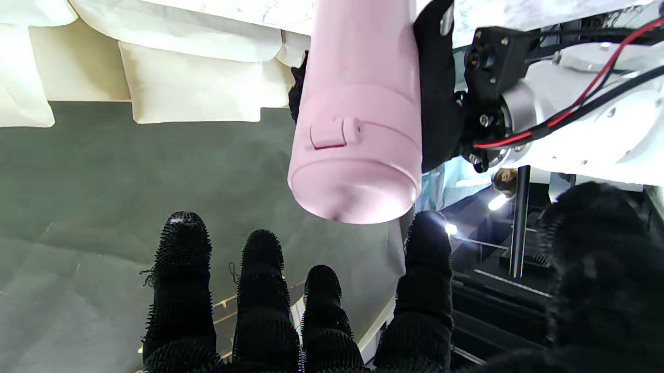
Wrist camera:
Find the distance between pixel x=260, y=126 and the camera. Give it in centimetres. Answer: about 78.4cm
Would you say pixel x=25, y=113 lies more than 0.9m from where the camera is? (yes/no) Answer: no
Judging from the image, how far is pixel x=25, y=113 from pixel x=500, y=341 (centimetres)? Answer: about 338.8cm
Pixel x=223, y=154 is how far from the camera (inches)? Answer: about 27.7in
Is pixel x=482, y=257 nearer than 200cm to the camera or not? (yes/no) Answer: no
